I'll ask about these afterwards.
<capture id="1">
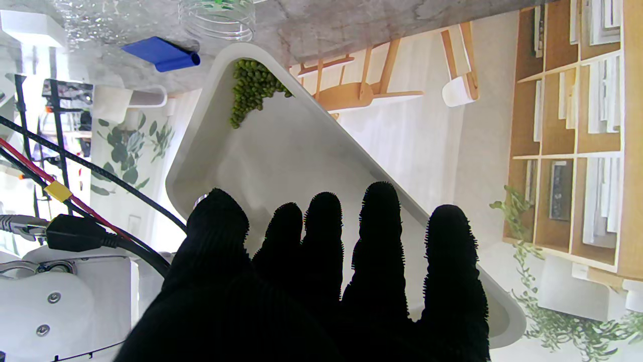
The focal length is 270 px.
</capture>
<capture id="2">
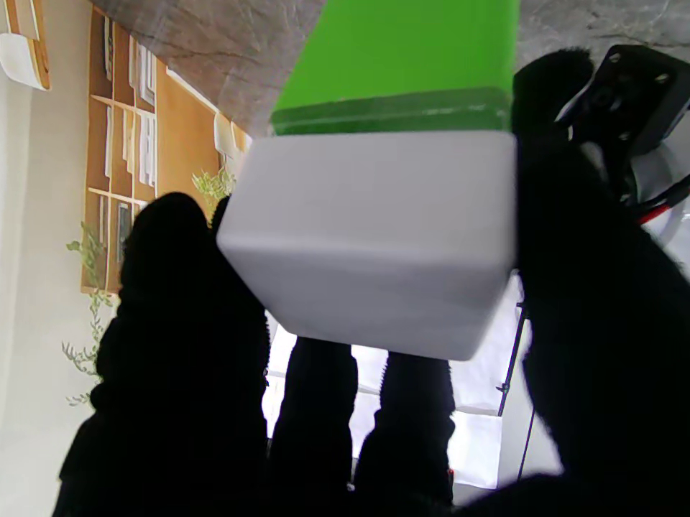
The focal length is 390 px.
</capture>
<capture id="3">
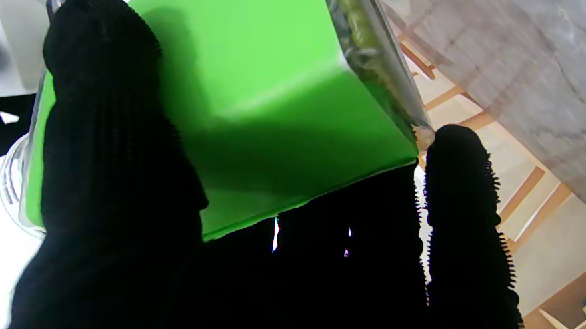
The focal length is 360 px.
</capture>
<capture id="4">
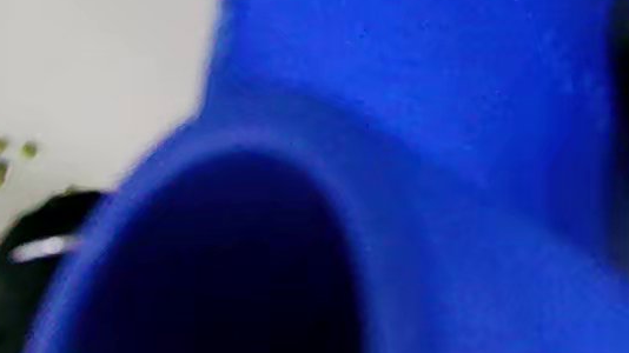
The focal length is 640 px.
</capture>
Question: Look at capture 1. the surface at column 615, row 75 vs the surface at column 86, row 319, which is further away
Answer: The surface at column 615, row 75.

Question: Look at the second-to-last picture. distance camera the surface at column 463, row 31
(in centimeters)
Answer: 34.2 cm.

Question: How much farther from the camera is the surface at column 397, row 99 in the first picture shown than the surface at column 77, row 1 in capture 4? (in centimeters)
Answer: 34.2 cm.

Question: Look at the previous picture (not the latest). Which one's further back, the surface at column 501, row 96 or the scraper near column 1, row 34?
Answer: The surface at column 501, row 96.

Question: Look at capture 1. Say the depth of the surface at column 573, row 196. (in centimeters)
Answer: 33.0 cm.

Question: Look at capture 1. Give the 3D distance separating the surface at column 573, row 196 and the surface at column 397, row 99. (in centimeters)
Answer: 28.8 cm.

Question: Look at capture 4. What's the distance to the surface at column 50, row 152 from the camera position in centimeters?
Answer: 22.9 cm.

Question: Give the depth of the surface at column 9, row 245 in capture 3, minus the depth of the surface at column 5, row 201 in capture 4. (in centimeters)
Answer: 32.0 cm.

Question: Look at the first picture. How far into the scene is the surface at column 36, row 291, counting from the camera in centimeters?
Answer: 17.8 cm.

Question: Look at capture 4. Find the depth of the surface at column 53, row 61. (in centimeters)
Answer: 17.7 cm.

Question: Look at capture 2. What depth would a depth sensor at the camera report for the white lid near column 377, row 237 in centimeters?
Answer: 7.1 cm.

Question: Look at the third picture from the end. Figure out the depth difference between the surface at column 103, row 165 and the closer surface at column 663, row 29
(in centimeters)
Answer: 6.8 cm.

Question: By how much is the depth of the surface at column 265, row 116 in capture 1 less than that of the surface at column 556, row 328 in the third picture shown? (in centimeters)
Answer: 11.6 cm.

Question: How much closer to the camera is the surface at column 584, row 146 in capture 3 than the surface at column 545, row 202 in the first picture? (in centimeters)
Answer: 4.8 cm.

